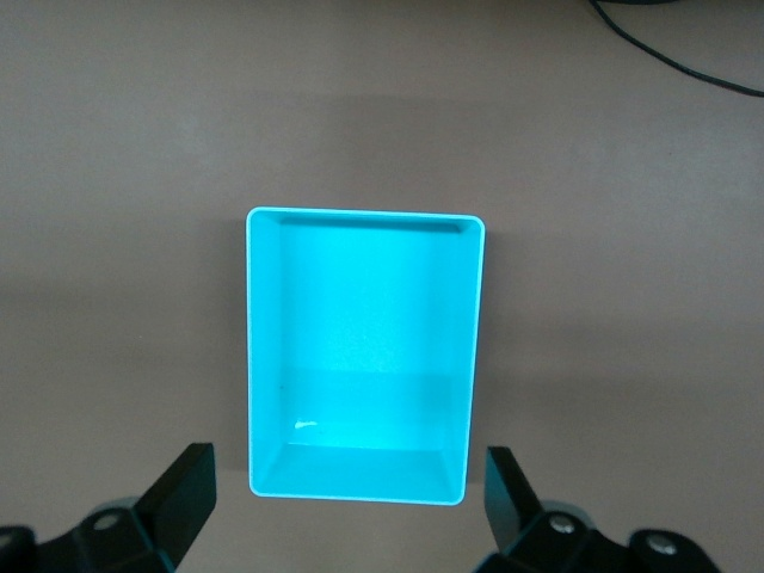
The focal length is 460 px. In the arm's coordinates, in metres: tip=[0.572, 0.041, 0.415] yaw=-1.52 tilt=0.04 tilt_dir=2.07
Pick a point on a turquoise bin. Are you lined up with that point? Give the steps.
Turquoise bin: pixel (364, 297)
Where the gripper would land: (384, 294)
Offset right in the picture ≈ -0.024 m
Offset up in the picture ≈ -0.004 m
Picture right, in the arm's axes = (cos(yaw), sin(yaw)) = (cos(-1.52), sin(-1.52)) = (0.051, -0.999)
Picture up, in the arm's axes = (-sin(yaw), cos(yaw)) = (0.999, 0.051)
Move = offset right · picture right + offset up · picture up = -0.024 · (0.051, -0.999) + (-0.004) · (0.999, 0.051) = (-0.005, 0.024) m
New position = tip + move = (0.572, 0.041) + (-0.005, 0.024) = (0.567, 0.065) m
Length of the move = √((-0.005)² + 0.024²) = 0.025 m
Lined up (within 0.02 m)? 0.025 ≥ 0.02, so no
